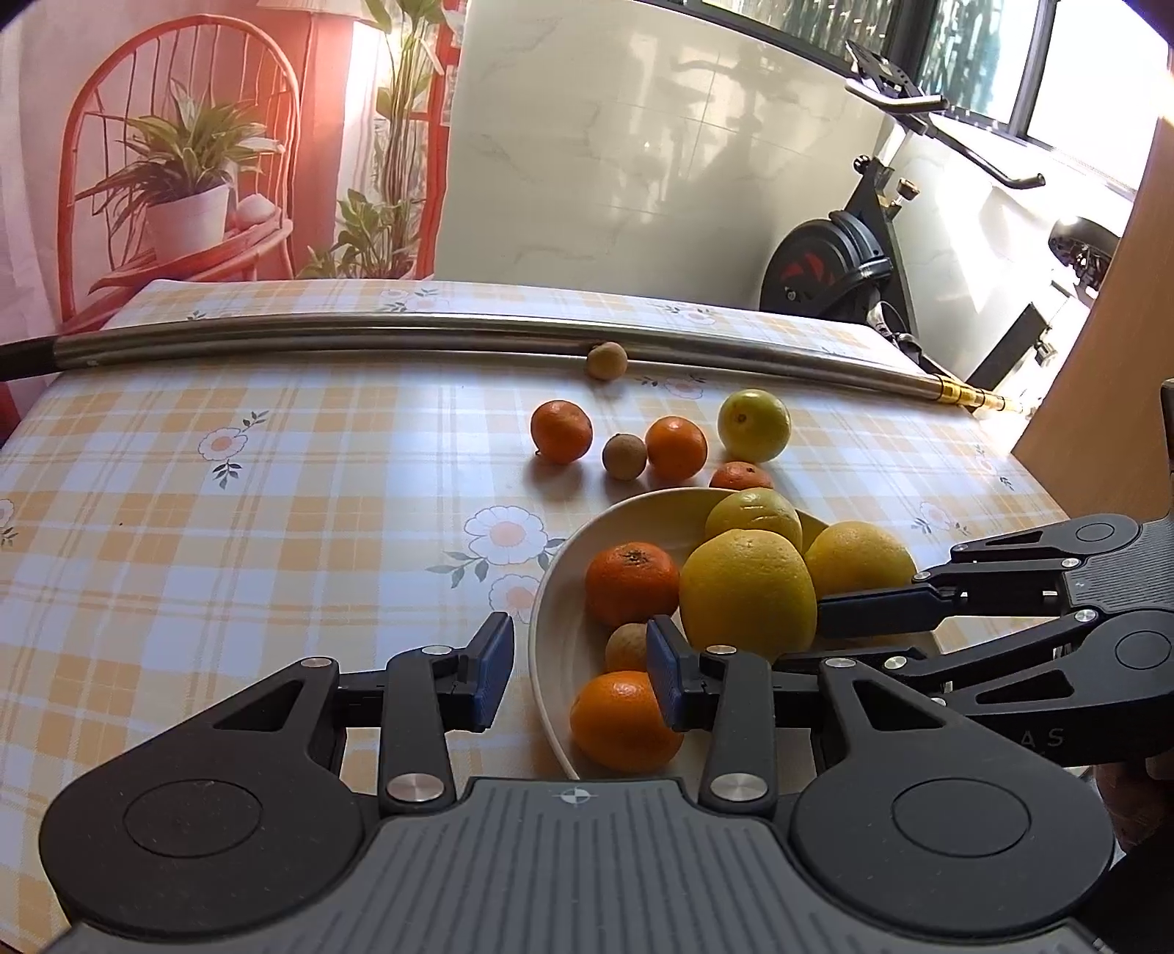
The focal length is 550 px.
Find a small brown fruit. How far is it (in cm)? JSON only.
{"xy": [625, 455], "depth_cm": 29.7}
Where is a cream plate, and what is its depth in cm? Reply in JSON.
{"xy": [569, 641], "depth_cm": 20.7}
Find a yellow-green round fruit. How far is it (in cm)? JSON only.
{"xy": [748, 594], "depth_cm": 18.7}
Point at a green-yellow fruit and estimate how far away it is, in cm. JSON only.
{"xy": [756, 508], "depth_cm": 23.8}
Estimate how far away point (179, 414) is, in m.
0.278
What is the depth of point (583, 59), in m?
1.043
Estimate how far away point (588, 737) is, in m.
0.167
